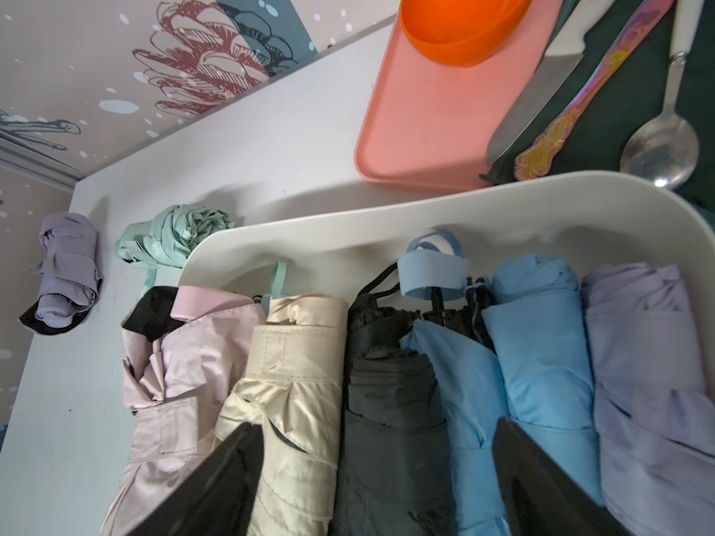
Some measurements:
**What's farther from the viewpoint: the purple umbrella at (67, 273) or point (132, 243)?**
It would be the purple umbrella at (67, 273).

